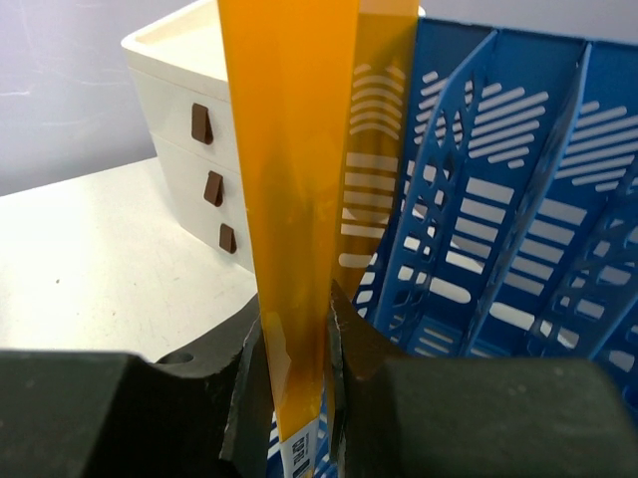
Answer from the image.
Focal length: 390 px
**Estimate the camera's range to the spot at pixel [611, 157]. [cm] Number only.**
24.7

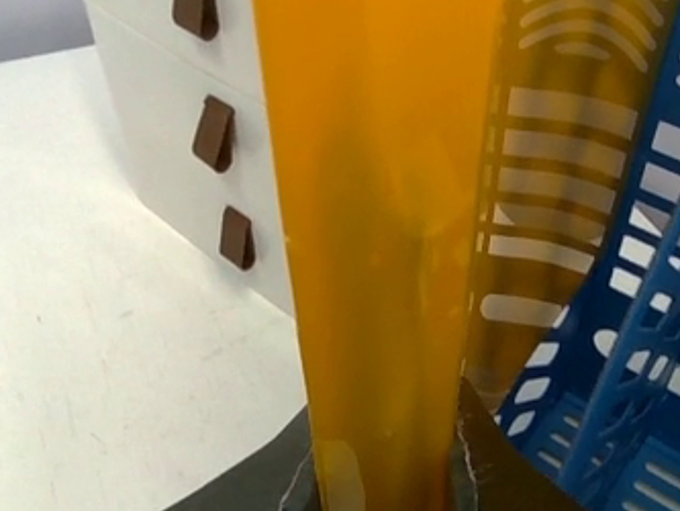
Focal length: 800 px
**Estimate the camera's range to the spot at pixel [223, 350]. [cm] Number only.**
48.7

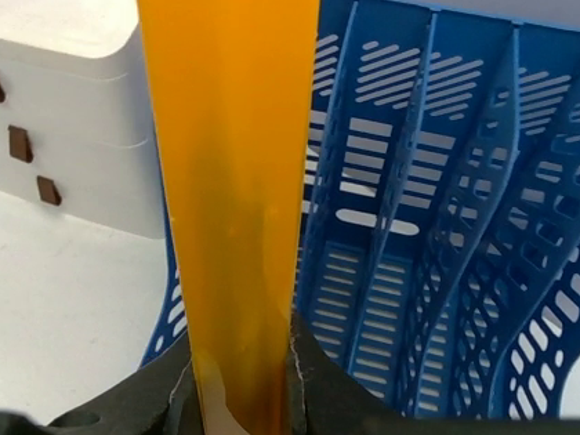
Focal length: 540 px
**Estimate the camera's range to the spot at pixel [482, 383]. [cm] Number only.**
43.2

